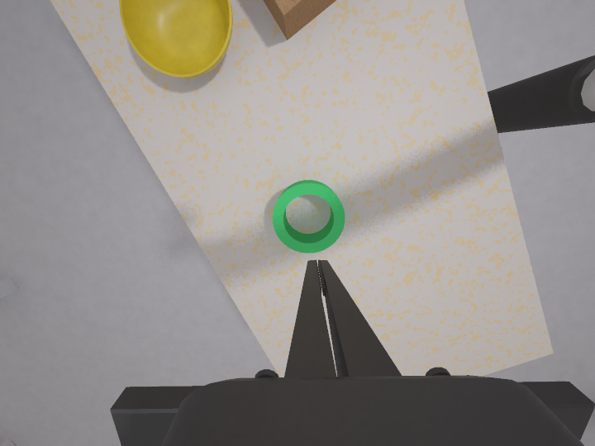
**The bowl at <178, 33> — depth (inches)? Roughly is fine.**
14 inches

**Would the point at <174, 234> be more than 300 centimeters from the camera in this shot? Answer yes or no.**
no

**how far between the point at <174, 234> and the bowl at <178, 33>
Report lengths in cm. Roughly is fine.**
124 centimeters

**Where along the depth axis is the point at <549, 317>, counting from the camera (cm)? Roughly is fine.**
149 centimeters

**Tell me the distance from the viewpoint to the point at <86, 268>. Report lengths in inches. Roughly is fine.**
59 inches

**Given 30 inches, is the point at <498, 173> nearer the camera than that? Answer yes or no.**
yes

